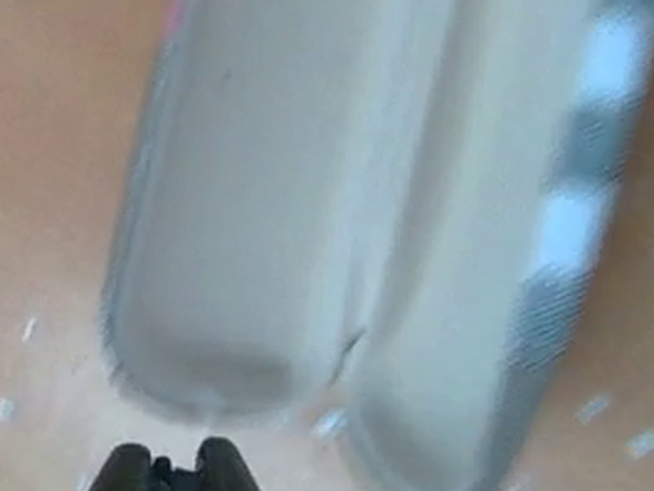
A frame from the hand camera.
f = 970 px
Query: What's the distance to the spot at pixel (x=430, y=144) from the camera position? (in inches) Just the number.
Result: 9.6
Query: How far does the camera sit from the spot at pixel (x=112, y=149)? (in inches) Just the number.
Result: 10.6
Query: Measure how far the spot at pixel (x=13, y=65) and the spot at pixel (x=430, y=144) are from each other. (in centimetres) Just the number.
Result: 12.8
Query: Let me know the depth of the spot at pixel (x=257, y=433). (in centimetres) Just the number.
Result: 26.3
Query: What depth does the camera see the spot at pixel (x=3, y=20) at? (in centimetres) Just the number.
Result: 27.9
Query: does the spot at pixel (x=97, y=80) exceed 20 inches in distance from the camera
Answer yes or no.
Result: No
